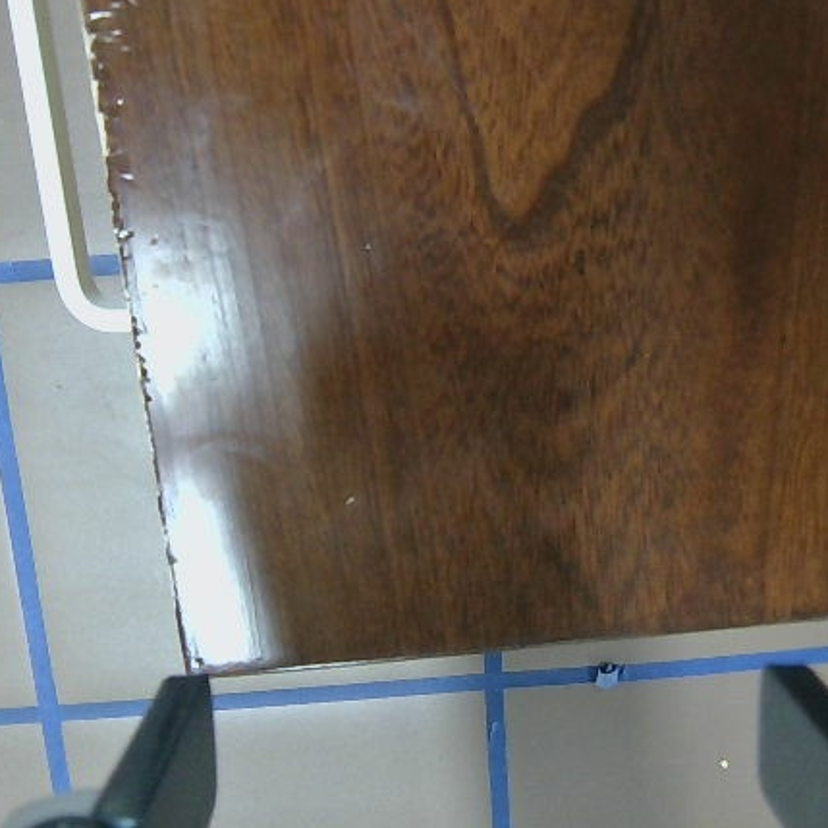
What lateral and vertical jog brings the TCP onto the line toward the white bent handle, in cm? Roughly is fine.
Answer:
left: 12, up: 7
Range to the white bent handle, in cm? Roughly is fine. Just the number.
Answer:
29
